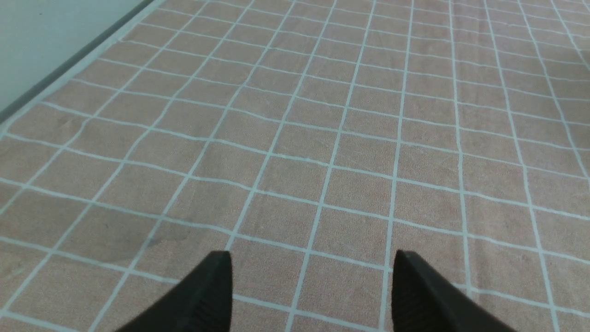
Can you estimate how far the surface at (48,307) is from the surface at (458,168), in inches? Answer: Approximately 11 inches
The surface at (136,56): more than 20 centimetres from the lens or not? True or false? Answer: True
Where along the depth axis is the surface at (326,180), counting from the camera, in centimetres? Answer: Approximately 29 centimetres
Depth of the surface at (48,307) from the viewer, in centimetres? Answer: Approximately 21 centimetres
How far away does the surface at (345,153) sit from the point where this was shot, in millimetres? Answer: Approximately 307 millimetres
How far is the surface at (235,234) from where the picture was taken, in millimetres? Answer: Approximately 247 millimetres
